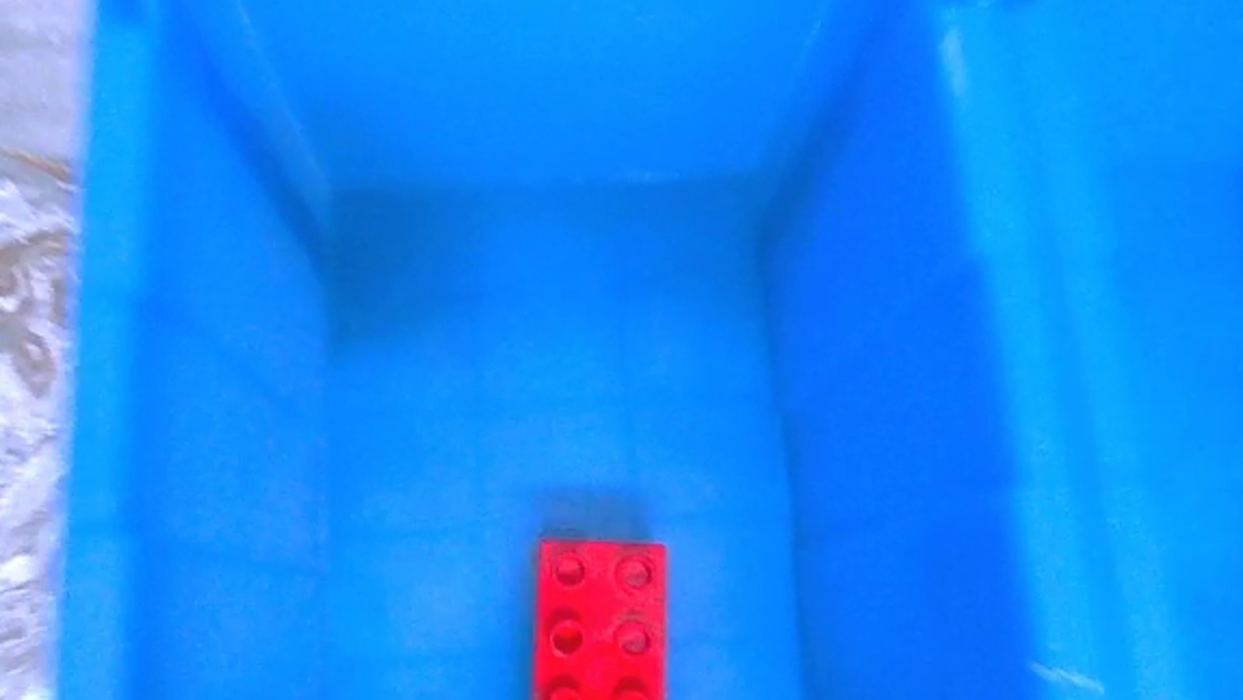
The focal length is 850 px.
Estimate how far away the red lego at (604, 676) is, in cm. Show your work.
True span ≈ 3.1 cm
Endpoints: (533, 674), (665, 679)
Span in the image = sqrt((665 - 533)^2 + (679 - 674)^2) = 132 px
Depth = focal length * true span / span in the image = 850 * 3.1 / 132 = 20.0 cm
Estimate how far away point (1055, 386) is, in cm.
12.8
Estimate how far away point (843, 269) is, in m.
0.19
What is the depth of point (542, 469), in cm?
23.5
